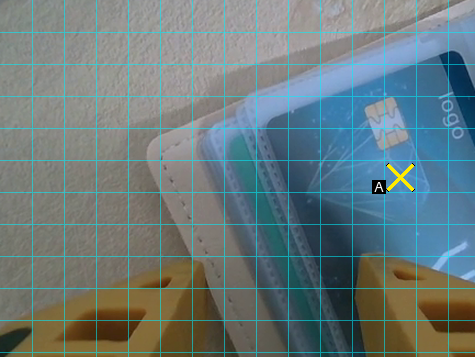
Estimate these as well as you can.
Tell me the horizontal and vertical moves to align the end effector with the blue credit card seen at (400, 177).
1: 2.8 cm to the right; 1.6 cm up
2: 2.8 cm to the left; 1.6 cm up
1: 2.8 cm to the right; 1.6 cm up

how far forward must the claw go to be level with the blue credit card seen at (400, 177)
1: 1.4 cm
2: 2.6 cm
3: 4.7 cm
1: 1.4 cm

